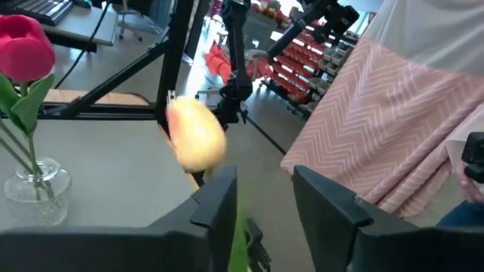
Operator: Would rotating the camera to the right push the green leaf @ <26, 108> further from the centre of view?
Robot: Yes.
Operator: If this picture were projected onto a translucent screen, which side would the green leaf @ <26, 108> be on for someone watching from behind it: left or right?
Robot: Right.
